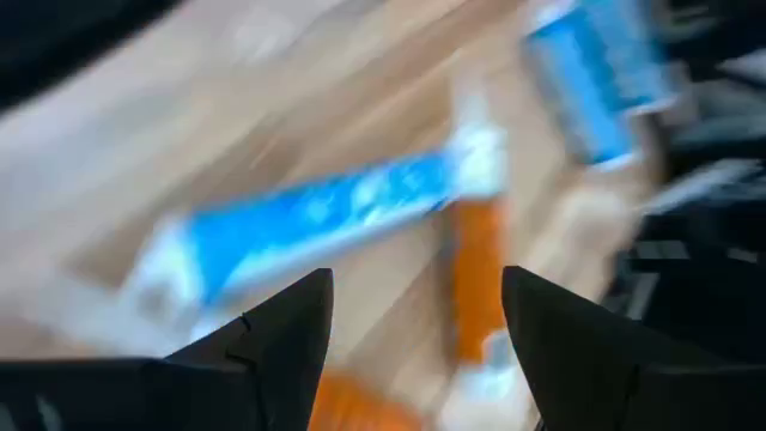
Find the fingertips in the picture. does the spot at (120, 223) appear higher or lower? higher
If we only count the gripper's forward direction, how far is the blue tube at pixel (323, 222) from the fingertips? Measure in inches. 4.8
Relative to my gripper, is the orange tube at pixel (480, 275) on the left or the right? right
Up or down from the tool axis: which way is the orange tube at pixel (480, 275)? down
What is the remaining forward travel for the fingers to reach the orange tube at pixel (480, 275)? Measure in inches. 7.5
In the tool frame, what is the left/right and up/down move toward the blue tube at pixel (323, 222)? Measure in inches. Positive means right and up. [-1.9, -1.0]
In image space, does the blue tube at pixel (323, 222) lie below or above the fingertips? above
